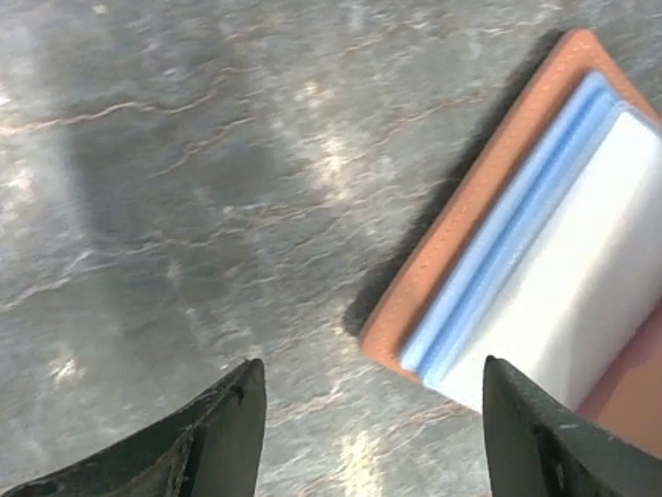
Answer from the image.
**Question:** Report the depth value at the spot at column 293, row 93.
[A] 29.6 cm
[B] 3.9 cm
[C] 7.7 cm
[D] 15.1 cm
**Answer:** [D] 15.1 cm

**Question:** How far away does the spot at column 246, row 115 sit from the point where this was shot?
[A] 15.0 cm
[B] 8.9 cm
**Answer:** [A] 15.0 cm

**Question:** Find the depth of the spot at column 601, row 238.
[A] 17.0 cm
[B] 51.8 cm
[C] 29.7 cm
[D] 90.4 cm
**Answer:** [A] 17.0 cm

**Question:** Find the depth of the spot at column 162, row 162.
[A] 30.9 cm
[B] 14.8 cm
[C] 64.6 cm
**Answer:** [B] 14.8 cm

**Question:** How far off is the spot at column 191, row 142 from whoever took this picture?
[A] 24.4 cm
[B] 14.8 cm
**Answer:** [B] 14.8 cm

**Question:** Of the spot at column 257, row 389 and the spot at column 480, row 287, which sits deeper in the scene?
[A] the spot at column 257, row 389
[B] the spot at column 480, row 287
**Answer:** [B] the spot at column 480, row 287

